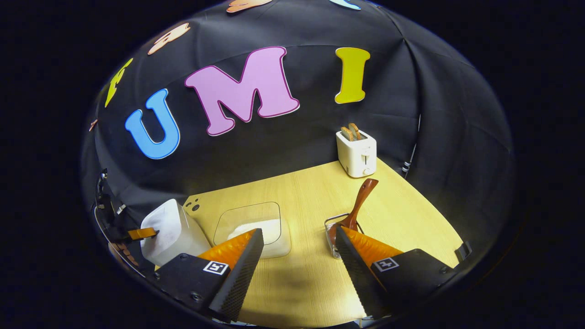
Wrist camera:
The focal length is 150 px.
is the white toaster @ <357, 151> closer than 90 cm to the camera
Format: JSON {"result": true}
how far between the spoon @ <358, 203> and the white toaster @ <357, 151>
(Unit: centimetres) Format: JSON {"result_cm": 28.1}
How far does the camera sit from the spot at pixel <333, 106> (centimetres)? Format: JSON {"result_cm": 53.4}
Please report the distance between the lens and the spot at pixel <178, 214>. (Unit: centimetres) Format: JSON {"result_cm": 30.6}
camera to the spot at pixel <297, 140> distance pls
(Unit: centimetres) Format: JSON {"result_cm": 61.3}
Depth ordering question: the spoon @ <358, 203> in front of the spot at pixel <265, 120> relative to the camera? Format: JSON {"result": true}
